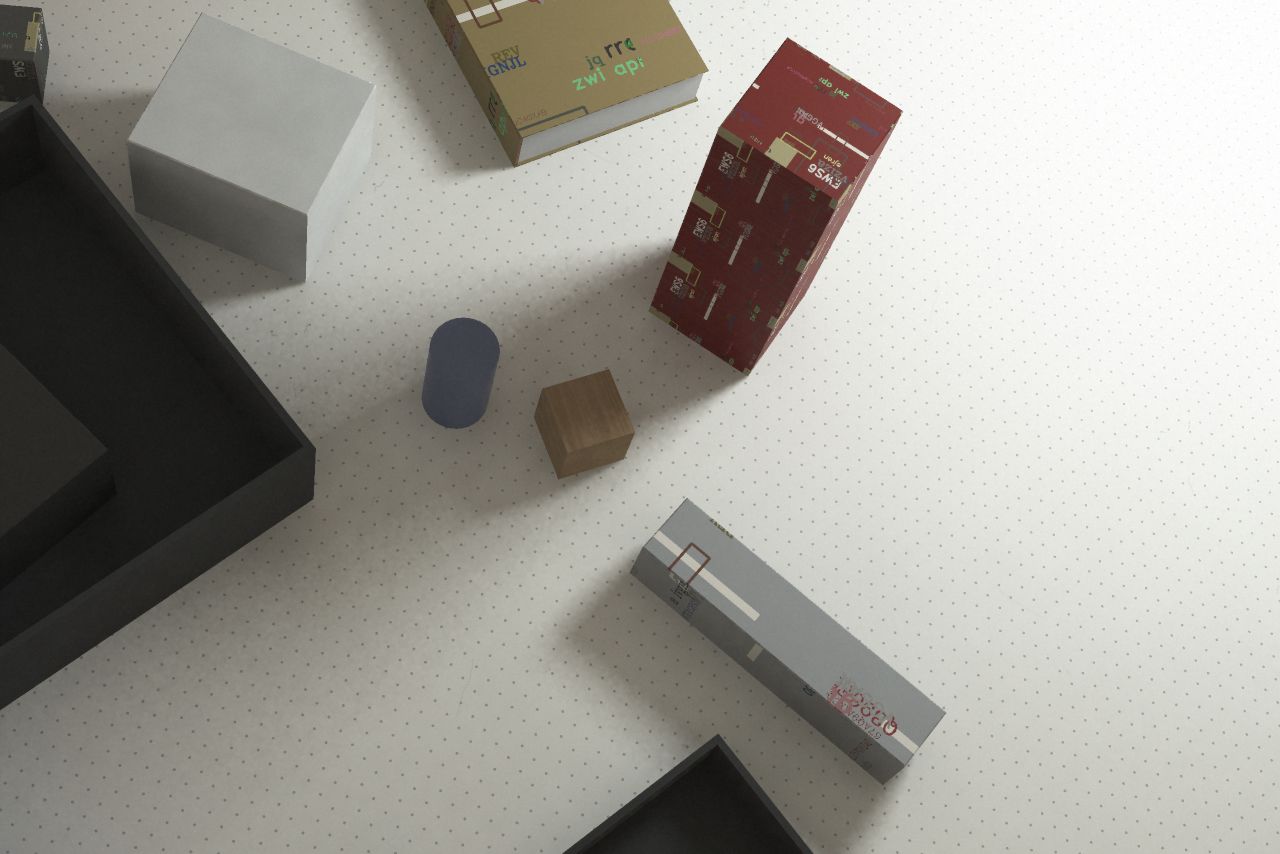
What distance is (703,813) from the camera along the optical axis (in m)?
1.078

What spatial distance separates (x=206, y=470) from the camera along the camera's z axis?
3.630 ft

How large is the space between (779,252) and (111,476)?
376 mm

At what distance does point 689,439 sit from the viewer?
1166mm

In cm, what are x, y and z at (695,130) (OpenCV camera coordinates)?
(3.5, -18.6, 125.0)

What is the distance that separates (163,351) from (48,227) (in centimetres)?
10.2

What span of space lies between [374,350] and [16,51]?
0.869 ft

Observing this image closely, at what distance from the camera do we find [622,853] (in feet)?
3.484

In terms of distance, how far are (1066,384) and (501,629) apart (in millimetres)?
384

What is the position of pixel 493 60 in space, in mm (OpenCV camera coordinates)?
(-88, -221, 1204)

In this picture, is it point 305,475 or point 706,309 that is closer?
point 305,475

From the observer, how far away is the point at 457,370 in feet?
3.561

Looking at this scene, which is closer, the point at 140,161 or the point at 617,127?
the point at 140,161

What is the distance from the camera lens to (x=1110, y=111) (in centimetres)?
130.8

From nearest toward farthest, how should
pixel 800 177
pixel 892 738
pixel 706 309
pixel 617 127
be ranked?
pixel 800 177 → pixel 892 738 → pixel 706 309 → pixel 617 127

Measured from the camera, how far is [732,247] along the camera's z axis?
1.084 meters

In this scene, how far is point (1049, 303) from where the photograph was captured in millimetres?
1243
